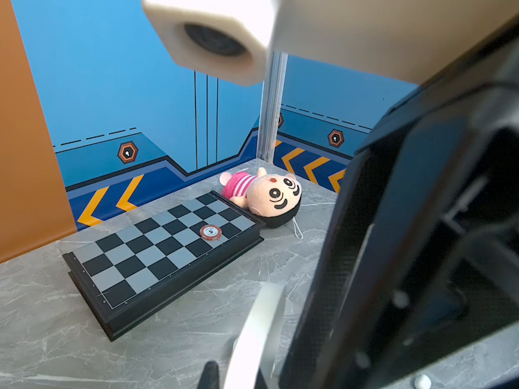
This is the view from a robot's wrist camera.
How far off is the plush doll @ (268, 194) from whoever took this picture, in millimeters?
Around 561 mm
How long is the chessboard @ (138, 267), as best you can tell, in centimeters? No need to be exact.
Around 31 cm
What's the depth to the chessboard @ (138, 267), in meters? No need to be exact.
Around 0.44 m
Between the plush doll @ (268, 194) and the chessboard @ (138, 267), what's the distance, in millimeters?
Around 274 mm
